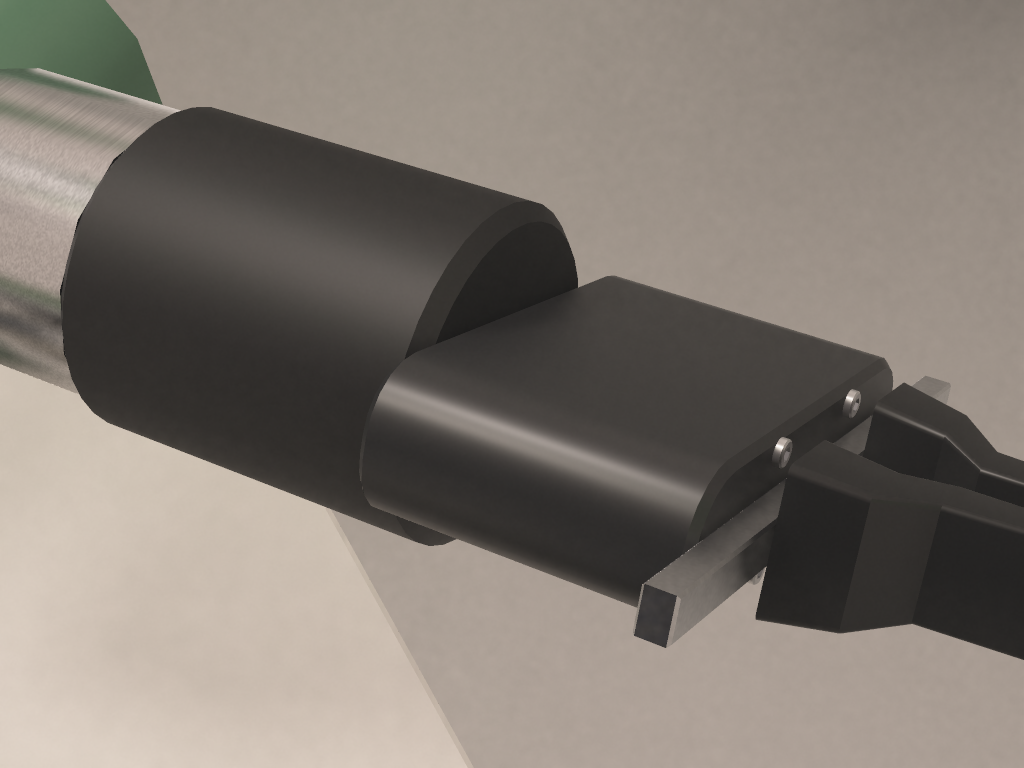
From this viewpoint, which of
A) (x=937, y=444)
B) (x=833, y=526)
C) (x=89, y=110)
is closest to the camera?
(x=833, y=526)

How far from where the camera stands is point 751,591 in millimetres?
1422

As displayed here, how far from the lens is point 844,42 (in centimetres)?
193.8

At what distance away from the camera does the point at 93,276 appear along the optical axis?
13.70 inches

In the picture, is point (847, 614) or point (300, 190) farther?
point (300, 190)

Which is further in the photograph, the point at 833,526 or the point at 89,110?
the point at 89,110

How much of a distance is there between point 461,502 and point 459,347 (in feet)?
0.100

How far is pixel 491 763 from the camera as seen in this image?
131.3cm

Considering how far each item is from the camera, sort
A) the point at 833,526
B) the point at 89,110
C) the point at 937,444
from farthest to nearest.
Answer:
1. the point at 89,110
2. the point at 937,444
3. the point at 833,526

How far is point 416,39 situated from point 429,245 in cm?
164.9

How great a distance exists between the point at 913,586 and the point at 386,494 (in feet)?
0.276

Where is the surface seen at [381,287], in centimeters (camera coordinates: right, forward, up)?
(-2.2, 32.6, 1.6)

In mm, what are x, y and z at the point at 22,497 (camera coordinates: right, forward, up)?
(-143, 564, -33)

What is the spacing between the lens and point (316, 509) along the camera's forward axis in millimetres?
561

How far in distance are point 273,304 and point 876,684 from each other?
3.590 feet

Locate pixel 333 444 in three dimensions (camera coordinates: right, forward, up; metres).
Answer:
(-0.031, 0.332, -0.010)

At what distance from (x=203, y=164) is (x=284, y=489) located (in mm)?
61

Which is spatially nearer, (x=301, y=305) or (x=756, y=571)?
(x=756, y=571)

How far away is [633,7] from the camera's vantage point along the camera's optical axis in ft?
6.512

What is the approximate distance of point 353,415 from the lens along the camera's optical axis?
1.072 feet

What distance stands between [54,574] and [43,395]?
74mm

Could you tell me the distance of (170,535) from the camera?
55.3 centimetres

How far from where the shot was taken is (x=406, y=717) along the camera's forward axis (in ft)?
1.664
